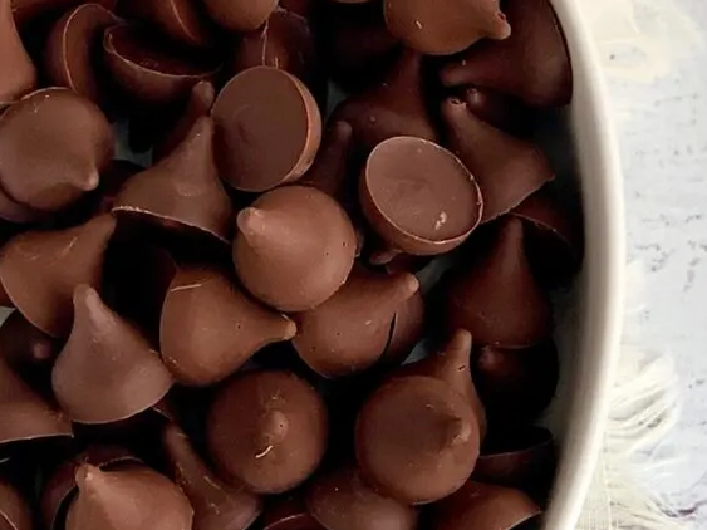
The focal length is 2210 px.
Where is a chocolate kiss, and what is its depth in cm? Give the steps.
Position in the image: (107, 366)
Endpoints: (72, 332), (152, 405)
Size in pixels = √((152 - 72)² + (405 - 332)²) = 108 px
Actual size ≈ 1.7 cm
Distance from the camera = focal length × actual size / size in pixels = 2210 × 1.7 / 108 = 34.8 cm
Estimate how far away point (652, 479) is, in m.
0.407
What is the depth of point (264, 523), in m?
0.361
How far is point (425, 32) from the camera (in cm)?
35.5
